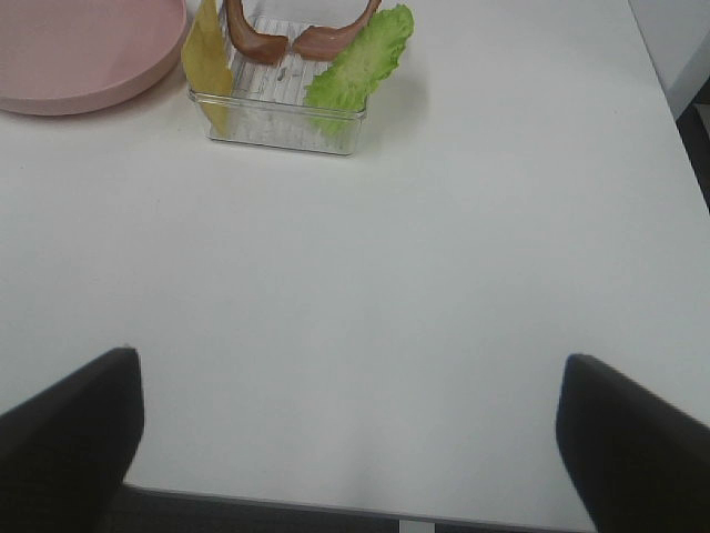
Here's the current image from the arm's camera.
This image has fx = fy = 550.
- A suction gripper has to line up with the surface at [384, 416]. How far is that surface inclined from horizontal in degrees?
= 0
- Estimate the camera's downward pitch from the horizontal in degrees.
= 57
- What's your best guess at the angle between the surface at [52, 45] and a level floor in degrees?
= 11
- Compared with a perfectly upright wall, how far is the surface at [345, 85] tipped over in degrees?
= 45
